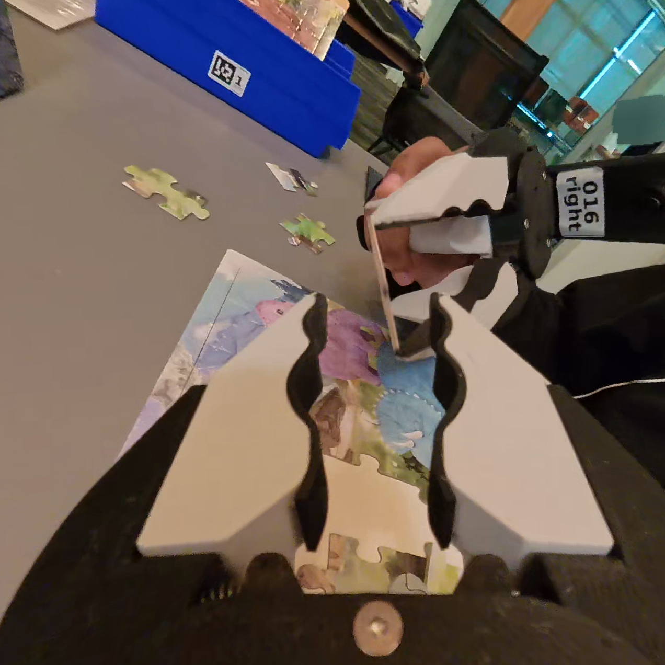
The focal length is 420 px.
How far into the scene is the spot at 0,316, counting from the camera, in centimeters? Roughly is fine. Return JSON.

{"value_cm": 22}

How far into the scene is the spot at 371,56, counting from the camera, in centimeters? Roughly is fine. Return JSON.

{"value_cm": 157}

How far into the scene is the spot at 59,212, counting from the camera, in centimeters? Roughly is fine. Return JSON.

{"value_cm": 28}

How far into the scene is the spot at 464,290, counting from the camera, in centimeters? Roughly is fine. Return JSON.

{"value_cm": 21}

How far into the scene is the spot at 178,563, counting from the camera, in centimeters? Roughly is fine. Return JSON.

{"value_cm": 6}

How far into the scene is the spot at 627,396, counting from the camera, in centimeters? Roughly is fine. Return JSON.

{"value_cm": 32}

